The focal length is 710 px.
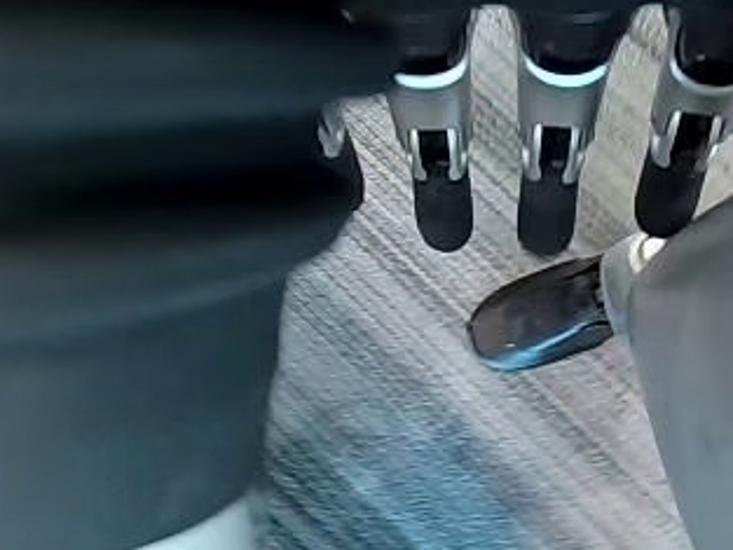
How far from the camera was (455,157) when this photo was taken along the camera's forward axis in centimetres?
17.1

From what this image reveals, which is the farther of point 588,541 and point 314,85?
point 588,541

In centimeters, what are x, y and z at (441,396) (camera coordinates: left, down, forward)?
(-6.0, 9.8, 57.2)

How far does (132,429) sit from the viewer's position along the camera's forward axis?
6.6 centimetres

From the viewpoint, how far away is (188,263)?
0.059m

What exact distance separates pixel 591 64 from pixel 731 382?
65 millimetres

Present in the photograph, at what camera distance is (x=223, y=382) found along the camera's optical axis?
0.227 ft

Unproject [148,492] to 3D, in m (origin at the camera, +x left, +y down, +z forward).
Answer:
(0.021, 0.021, 0.071)

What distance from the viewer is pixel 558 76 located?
0.141 meters

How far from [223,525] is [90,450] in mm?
28

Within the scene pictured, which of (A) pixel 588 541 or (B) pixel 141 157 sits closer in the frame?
(B) pixel 141 157

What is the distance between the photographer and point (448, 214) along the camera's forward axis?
0.644 feet

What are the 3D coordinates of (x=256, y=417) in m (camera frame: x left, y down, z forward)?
(0.012, 0.016, 0.082)

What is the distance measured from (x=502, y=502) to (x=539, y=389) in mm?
97

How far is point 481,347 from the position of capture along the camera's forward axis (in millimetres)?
549

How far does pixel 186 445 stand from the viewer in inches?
2.74

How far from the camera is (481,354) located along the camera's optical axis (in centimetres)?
55.3

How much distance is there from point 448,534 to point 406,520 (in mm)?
37

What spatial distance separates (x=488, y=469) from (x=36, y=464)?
522 millimetres

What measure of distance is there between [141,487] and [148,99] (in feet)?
0.118

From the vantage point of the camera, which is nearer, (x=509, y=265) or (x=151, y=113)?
(x=151, y=113)
